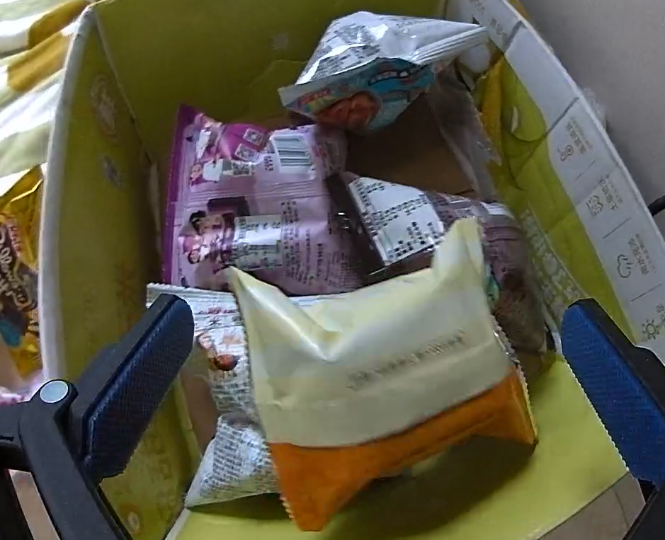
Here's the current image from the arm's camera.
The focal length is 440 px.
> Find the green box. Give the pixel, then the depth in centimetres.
(266, 27), 25.4 centimeters
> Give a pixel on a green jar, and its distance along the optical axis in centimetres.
I don't see any green jar in this image.
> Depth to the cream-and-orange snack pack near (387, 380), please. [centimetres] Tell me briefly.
13.4 centimeters or so.
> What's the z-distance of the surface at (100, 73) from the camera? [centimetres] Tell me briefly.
21.4 centimeters.
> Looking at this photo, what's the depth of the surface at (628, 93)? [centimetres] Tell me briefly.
The depth is 61.9 centimeters.
